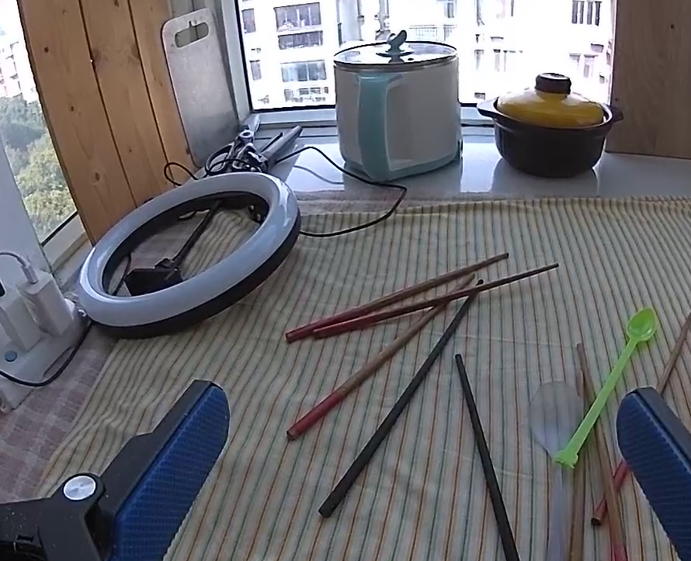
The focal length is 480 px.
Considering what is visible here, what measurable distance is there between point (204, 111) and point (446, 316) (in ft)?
1.75

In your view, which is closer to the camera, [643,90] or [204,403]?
[204,403]

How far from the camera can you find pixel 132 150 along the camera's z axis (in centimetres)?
55.7

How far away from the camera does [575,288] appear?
38.8cm

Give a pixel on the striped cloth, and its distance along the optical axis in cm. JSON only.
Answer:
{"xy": [277, 554], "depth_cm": 24.3}

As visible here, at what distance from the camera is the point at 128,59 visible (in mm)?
522

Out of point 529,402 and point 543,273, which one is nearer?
point 529,402

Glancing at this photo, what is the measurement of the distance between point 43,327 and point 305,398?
10.14 inches

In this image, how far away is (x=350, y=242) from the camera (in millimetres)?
487

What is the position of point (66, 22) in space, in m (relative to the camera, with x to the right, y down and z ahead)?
(-0.322, -0.273, 0.407)

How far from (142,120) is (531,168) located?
1.692 feet

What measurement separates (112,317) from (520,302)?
13.99 inches

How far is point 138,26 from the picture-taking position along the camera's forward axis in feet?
1.73

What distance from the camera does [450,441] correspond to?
0.956 ft

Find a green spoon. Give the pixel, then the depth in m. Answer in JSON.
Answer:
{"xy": [611, 388], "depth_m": 0.286}

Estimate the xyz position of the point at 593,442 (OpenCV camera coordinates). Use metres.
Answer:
(0.157, 0.109, 0.268)

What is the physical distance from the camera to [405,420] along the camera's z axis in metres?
0.31

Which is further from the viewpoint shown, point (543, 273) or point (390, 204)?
point (390, 204)

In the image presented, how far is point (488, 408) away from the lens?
12.10 inches
